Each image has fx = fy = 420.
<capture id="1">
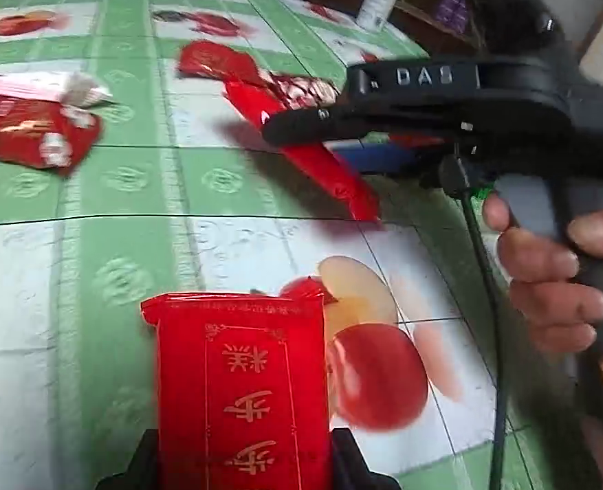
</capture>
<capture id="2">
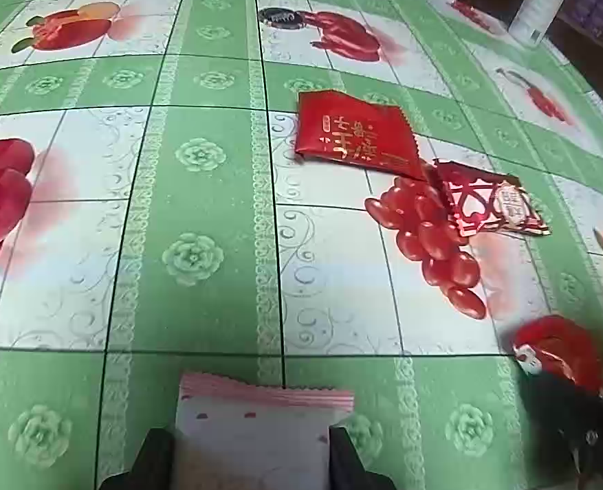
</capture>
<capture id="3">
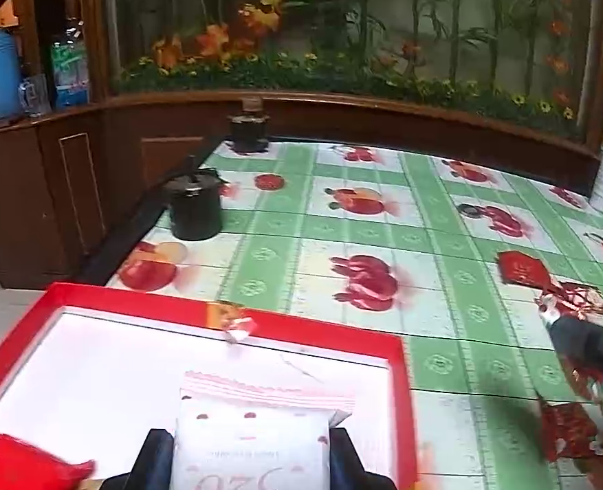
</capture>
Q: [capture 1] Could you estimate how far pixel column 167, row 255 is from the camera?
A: roughly 17.9 cm
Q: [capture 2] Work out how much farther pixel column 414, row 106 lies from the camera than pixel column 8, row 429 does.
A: roughly 16.3 cm
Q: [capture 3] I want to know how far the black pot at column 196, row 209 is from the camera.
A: roughly 42.5 cm
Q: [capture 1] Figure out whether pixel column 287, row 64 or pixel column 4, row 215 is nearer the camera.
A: pixel column 4, row 215
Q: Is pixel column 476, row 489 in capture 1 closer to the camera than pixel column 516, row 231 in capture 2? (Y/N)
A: Y
